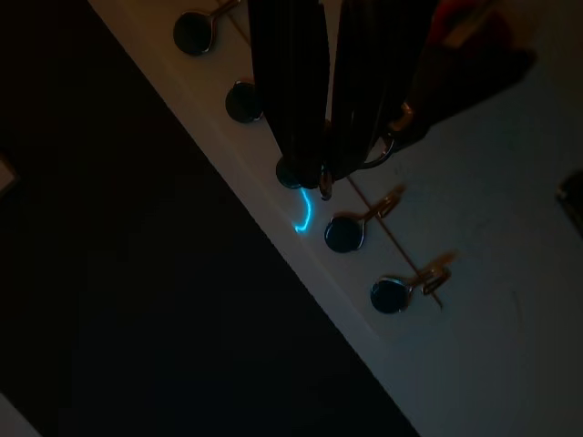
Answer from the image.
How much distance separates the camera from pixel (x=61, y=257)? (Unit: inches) 9.7 in.
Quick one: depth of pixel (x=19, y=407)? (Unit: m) 0.279 m.
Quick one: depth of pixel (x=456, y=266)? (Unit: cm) 19.3 cm.
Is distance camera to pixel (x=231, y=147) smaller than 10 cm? Nope.
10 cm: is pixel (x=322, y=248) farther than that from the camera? Yep.
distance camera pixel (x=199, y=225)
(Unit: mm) 222 mm.
